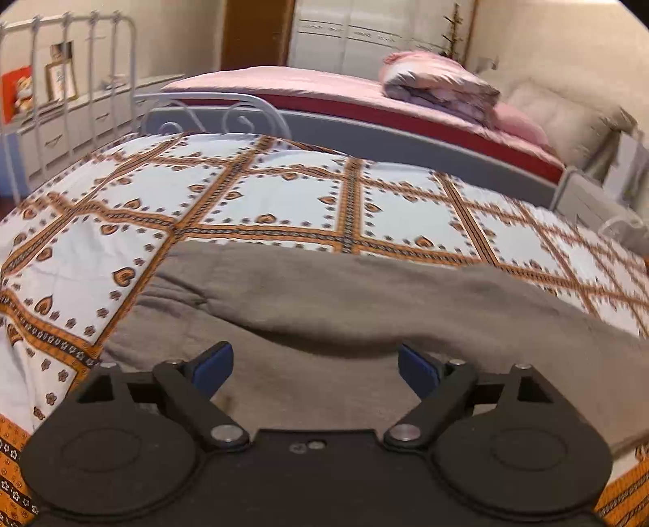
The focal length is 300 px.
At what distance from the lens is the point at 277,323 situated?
0.655ft

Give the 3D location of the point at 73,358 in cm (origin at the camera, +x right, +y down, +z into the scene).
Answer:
(-20.1, 6.8, 18.2)

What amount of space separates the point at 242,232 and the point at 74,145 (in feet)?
5.911

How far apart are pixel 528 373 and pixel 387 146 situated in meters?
1.110

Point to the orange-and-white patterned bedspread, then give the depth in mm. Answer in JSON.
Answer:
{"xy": [260, 195], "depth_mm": 408}

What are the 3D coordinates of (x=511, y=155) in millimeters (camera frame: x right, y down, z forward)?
(853, -526, 1041)

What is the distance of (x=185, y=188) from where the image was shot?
0.400 metres

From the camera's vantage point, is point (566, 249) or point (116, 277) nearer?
point (116, 277)

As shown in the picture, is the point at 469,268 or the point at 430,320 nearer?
the point at 430,320

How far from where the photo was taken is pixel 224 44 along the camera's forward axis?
307.2 centimetres

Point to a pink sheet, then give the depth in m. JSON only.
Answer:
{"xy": [308, 85], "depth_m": 1.111}

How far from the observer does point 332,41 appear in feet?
9.260

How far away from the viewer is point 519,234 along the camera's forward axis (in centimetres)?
44.8

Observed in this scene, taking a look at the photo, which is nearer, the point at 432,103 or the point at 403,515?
the point at 403,515

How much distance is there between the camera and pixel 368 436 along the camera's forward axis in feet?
0.195

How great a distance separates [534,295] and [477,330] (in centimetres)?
12.3

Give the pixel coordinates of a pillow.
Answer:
(560, 114)

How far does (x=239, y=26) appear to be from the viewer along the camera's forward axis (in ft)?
9.475

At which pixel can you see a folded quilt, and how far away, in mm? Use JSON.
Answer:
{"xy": [438, 81], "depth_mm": 1030}

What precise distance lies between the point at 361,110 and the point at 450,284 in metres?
0.987

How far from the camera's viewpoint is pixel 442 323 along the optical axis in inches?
9.12
